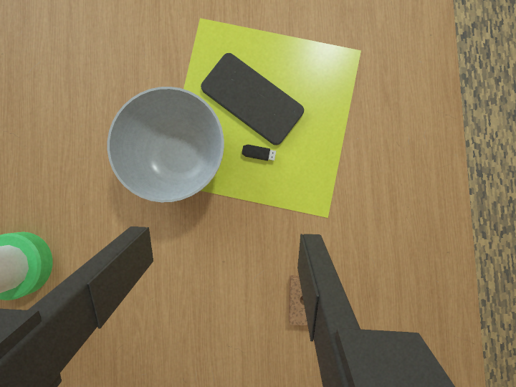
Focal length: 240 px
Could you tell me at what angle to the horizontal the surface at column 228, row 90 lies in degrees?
0 degrees

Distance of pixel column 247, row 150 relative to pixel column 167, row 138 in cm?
11.8 centimetres

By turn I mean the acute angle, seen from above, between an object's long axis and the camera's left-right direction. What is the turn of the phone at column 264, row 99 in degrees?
37 degrees

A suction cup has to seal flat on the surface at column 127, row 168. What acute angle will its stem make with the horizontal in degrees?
21 degrees

